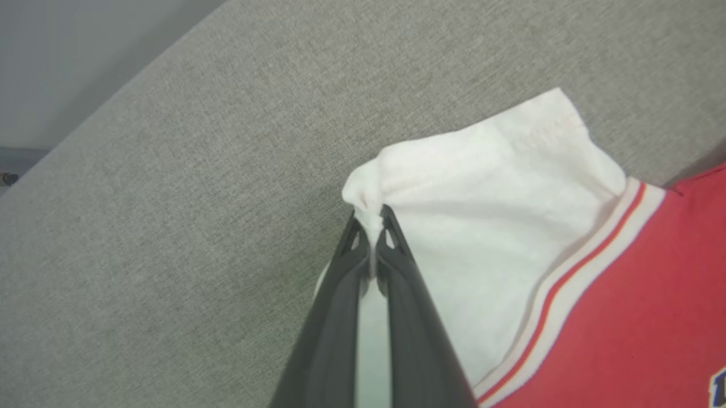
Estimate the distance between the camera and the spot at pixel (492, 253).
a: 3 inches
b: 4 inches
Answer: b
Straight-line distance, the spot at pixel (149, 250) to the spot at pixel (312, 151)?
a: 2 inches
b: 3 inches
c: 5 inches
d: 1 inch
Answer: b
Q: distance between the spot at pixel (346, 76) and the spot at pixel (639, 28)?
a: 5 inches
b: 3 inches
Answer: a
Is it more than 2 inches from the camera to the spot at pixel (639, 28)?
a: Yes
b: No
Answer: a
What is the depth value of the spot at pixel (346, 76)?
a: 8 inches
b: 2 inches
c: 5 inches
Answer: c
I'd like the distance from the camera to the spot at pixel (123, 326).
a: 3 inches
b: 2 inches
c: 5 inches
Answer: c
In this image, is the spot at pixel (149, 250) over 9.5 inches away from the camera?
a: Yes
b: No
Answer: b
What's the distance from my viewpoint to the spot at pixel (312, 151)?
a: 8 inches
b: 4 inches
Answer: b
